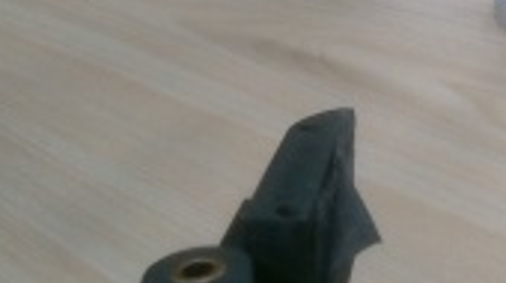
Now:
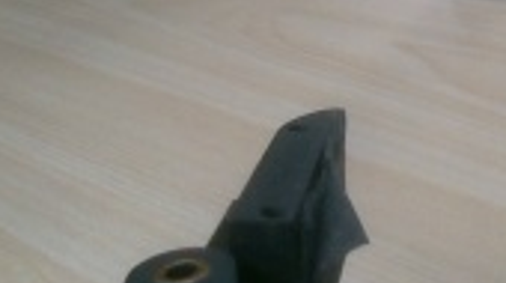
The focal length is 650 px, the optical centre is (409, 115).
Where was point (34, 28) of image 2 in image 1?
[84, 40]
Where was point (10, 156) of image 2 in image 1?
[64, 170]
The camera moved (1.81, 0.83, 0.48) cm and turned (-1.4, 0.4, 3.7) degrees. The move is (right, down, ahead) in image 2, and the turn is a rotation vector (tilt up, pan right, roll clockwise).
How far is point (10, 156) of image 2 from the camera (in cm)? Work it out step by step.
Same point in image 1: (64, 170)
Lens distortion: small
Corrected for the turn = (64, 170) rotated by (1.4, -0.4, -3.7) degrees = (63, 177)
Shift in x = 63 - 10 = 53 px
Pixels from centre = 63 - 409 = -346 px
Depth = (focal length · move right - pixels from centre · move ahead) / shift = (650 · 1.81 - (-346) · 0.48) / 53 = (1176.5 - (-166.08)) / 53 = 1342.58 / 53 = 25.3 cm
